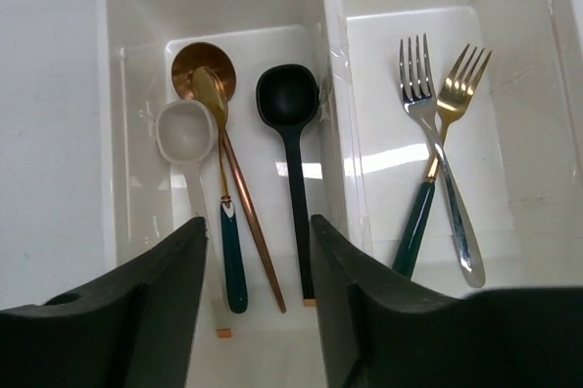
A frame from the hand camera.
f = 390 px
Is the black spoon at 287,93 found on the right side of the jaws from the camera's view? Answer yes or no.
yes

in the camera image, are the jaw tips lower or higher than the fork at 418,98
lower

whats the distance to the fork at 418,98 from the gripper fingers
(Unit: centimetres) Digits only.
20.9

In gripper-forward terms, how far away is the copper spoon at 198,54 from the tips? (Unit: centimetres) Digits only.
17.5

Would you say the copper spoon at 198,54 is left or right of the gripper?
left

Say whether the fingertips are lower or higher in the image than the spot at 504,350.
higher

